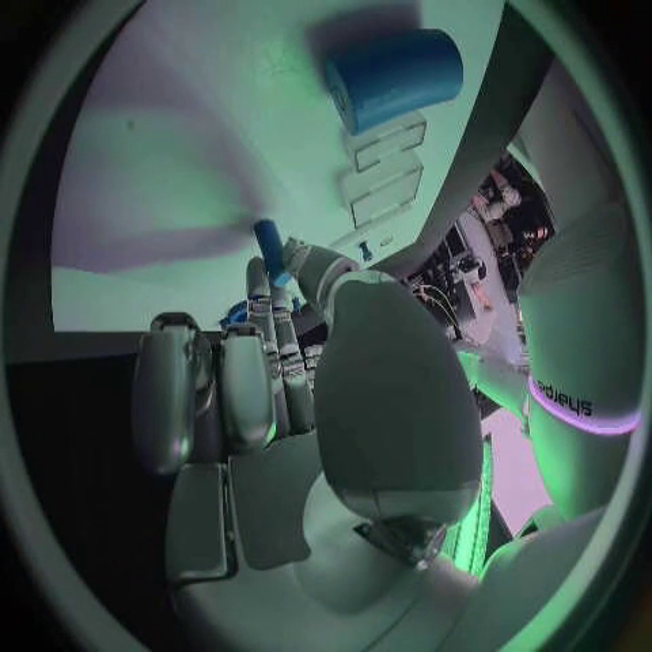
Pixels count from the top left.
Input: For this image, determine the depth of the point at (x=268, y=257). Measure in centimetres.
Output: ~11.9 centimeters
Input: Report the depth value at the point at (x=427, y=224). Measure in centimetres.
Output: ~28.1 centimeters
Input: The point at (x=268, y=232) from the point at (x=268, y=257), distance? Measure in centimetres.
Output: ~1.5 centimeters
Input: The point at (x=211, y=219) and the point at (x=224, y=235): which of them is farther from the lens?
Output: the point at (x=224, y=235)
